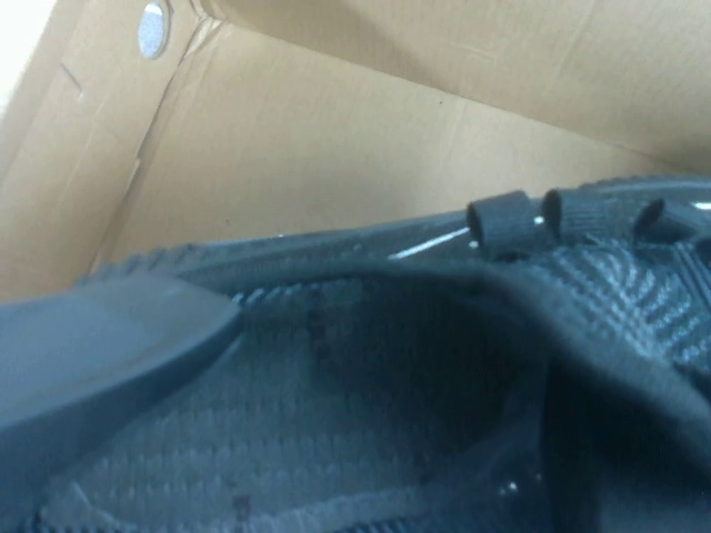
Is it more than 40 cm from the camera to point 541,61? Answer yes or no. no
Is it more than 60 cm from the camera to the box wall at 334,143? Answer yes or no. no
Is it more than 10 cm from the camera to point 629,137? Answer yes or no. yes
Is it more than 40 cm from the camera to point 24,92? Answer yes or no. no
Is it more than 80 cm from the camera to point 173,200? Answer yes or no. no
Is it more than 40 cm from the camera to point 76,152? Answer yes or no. no
